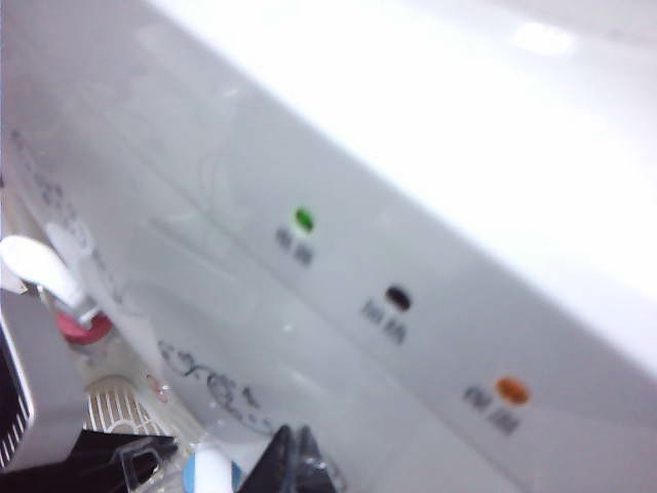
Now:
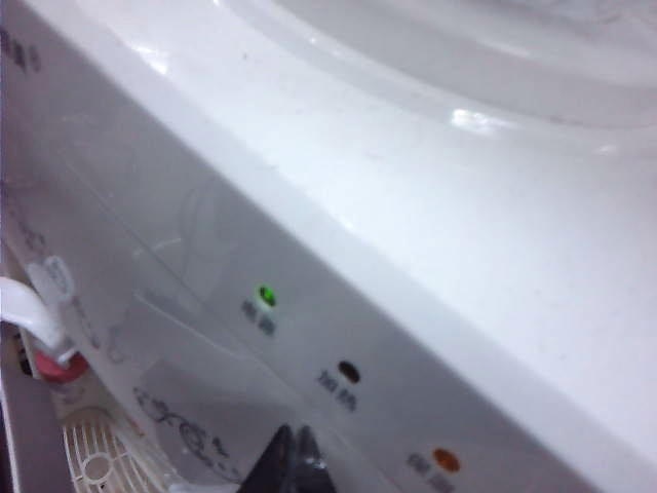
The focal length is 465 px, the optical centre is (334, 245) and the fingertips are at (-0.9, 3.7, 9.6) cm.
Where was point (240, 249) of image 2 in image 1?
[273, 167]
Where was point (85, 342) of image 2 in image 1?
[107, 299]
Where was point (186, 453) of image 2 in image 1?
[214, 407]
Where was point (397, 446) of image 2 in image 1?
[452, 381]
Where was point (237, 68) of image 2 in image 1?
out of view
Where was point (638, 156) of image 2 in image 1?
out of view
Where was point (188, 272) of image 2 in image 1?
[216, 206]
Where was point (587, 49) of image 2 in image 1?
out of view
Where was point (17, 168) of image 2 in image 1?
[32, 113]
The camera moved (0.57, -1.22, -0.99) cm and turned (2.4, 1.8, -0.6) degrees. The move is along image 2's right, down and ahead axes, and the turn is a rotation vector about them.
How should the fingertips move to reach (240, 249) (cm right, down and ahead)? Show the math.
Match in image 1: (273, 167)
Lens distortion: small
With the camera's turn undone = (273, 167) rotated by (-2.4, -1.8, 0.6) degrees = (259, 186)
Parallax in y = 186 - 249 = -63 px
Pixels from centre = 186 - 245 = -59 px
Depth = (focal length * move down - pixels from centre * move ahead) / parallax = (465 * (-1.22) - (-59) * (-0.99)) / (-63) = (-567.3 - 58.41) / (-63) = -625.71 / (-63) = 9.9 cm
Right of the camera = (x - centre x) * depth / focal length = (240 - 334) * 9.9 / 465 = -2.0 cm
Down from the camera = (y - centre y) * depth / focal length = (249 - 245) * 9.9 / 465 = 0.1 cm
From the fingertips = (right, down, depth) - fingertips = (-2.0, 0.1, 9.9) - (-0.9, 3.7, 9.6) = (-1.1, -3.6, 0.3) cm
Would the fingertips close on that exact spot? no
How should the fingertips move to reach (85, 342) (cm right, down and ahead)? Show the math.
Match in image 1: (107, 299)
Lens distortion: small
With the camera's turn undone = (107, 299) rotated by (-2.4, -1.8, 0.6) degrees = (87, 317)
Parallax in y = 317 - 342 = -25 px
Pixels from centre = 317 - 245 = 72 px
Depth = (focal length * move down - pixels from centre * move ahead) / parallax = (465 * (-1.22) - 72 * (-0.99)) / (-25) = (-567.3 - (-71.28)) / (-25) = -496.02 / (-25) = 19.8 cm
Right of the camera = (x - centre x) * depth / focal length = (85 - 334) * 19.8 / 465 = -10.6 cm
Down from the camera = (y - centre y) * depth / focal length = (342 - 245) * 19.8 / 465 = 4.1 cm
From the fingertips = (right, down, depth) - fingertips = (-10.6, 4.1, 19.8) - (-0.9, 3.7, 9.6) = (-9.7, 0.4, 10.2) cm
Would the fingertips close on that exact spot? no
